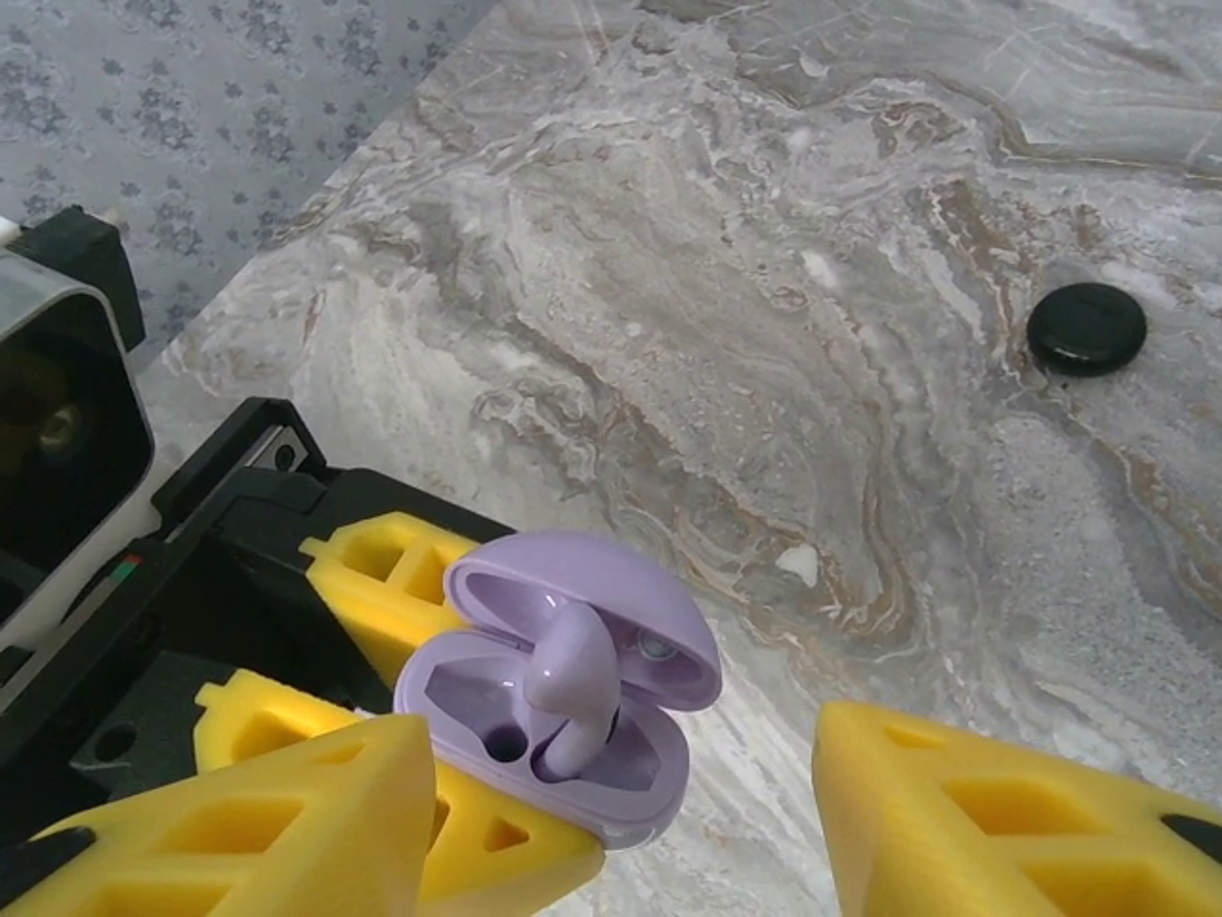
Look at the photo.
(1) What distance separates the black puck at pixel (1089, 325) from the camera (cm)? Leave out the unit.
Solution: 34.6
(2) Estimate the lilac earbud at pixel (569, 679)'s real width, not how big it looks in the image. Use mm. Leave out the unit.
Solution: 14
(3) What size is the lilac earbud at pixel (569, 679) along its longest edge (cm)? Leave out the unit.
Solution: 2.6
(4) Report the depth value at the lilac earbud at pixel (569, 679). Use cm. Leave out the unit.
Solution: 10.8
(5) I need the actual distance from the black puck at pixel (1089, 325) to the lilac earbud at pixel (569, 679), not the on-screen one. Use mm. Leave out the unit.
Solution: 344
